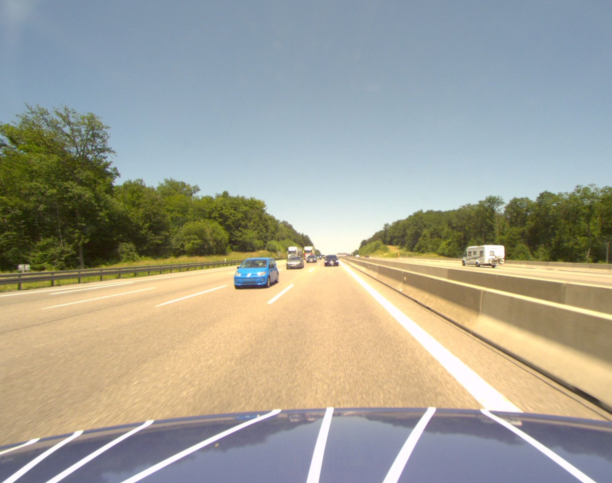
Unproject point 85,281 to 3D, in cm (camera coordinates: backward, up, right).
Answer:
(-2454, -316, -1682)

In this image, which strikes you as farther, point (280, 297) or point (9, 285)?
point (9, 285)

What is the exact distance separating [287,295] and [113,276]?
24623 mm

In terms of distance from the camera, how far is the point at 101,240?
52.5m

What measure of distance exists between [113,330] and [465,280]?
10243 mm

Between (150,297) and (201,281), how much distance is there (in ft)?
24.7

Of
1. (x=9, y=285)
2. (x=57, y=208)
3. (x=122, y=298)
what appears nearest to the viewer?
(x=122, y=298)

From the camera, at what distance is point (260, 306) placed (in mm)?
9946

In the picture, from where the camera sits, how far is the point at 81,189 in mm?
45873

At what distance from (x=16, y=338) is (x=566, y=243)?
302 feet

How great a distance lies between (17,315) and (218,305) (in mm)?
6087

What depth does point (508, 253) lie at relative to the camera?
30015mm

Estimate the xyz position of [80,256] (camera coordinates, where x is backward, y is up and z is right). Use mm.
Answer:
(-48038, -2421, -33399)

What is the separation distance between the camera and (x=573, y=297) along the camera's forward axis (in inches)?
203

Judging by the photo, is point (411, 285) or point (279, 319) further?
point (411, 285)

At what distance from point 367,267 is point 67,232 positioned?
4664 cm

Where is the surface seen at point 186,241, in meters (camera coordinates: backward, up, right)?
(-75.74, -0.18, -28.43)

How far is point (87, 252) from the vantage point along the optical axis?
160 feet

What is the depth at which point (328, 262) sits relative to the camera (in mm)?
36803

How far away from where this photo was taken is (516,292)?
6.83 meters

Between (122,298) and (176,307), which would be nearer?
(176,307)

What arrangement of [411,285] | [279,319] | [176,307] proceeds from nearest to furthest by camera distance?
[279,319]
[411,285]
[176,307]

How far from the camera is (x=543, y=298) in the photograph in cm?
593
